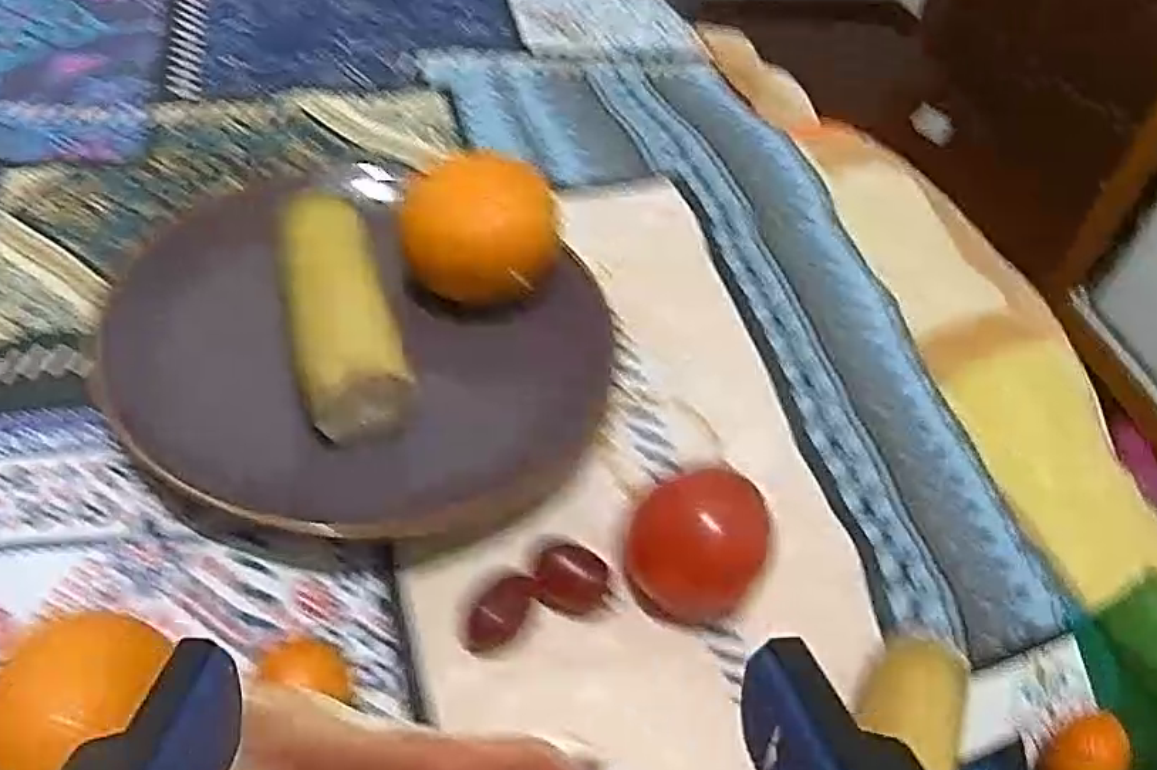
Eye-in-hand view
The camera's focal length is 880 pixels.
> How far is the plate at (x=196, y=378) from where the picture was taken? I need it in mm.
297 mm.
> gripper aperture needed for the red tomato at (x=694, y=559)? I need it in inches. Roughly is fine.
2 in.
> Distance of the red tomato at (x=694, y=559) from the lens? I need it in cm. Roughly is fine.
26 cm.
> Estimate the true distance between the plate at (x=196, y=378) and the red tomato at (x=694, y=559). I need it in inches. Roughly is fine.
7 in.
